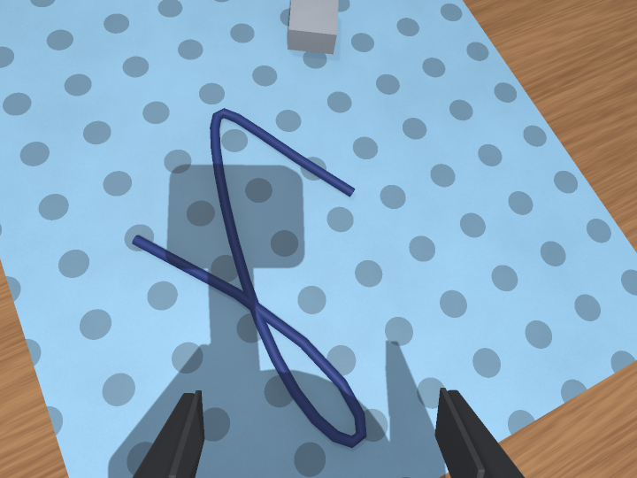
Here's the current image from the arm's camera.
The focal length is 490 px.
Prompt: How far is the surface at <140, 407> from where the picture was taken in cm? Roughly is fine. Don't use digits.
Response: Nineteen centimetres.

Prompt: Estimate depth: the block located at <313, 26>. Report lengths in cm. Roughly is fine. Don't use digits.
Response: Twenty-five centimetres.

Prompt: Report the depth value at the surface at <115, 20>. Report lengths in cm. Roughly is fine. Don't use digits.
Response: Twenty-five centimetres.

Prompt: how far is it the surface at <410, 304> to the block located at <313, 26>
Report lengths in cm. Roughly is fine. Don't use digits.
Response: Fifteen centimetres.

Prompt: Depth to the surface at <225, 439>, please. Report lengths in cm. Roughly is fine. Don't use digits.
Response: Nineteen centimetres.

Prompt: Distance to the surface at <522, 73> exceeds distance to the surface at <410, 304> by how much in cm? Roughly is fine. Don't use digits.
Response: Five centimetres.

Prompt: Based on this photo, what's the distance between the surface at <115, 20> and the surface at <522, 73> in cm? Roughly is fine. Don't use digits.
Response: Twenty-two centimetres.

